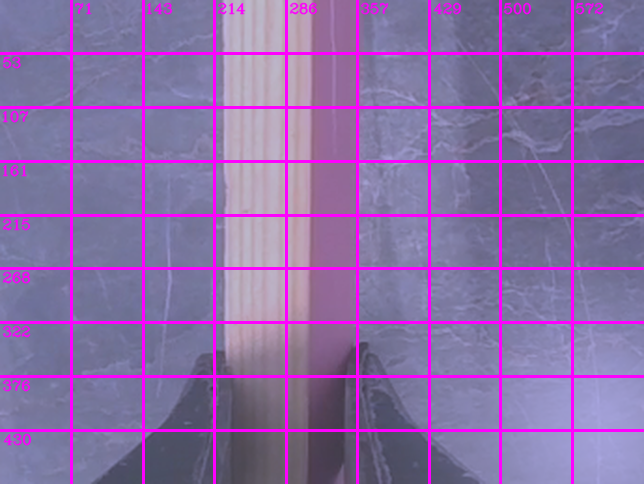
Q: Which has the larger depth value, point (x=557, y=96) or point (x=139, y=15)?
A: Point (x=139, y=15).
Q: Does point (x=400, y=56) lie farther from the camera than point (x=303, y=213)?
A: Yes.
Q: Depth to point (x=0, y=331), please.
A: About 10.6 inches.
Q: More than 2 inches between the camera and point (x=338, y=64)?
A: Yes.
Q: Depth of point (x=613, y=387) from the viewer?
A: About 7.8 inches.
